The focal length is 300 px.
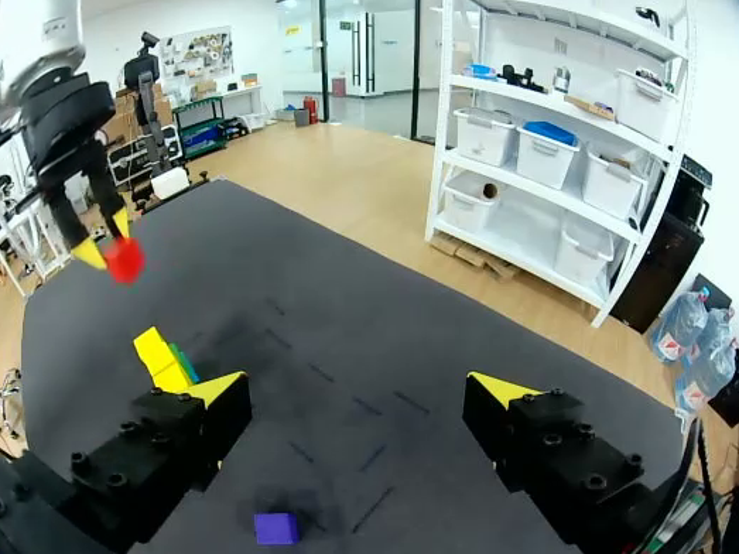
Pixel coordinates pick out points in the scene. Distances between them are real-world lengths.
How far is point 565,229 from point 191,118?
411.8 centimetres

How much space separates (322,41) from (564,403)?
4.355 metres

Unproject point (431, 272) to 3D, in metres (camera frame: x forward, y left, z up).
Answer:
(1.531, -0.322, 0.025)

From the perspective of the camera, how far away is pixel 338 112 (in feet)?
12.028

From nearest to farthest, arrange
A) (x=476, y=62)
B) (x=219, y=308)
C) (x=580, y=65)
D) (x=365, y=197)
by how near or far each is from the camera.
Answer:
(x=219, y=308) → (x=580, y=65) → (x=476, y=62) → (x=365, y=197)

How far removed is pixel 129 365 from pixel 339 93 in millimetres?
4112

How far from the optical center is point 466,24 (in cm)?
126.4

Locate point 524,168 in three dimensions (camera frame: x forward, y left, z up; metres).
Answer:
(1.135, -0.689, 0.477)

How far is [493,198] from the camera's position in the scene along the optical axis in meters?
1.298

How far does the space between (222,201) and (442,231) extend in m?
1.335

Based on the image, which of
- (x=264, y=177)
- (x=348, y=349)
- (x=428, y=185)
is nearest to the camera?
(x=348, y=349)

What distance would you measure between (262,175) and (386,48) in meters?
2.109

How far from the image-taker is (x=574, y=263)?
1186 mm

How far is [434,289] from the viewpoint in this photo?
42.4 cm

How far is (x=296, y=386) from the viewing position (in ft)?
1.021

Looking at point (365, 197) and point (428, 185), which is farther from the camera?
point (428, 185)

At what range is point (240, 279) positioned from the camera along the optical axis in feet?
1.442

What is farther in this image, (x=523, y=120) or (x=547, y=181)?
(x=523, y=120)

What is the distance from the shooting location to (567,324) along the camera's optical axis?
1228mm

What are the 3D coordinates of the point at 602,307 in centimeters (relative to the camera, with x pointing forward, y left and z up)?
(113.7, -114.5, -15.4)

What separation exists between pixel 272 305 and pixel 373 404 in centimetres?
19.9

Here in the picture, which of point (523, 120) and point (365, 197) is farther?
point (365, 197)

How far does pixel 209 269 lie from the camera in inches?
18.01
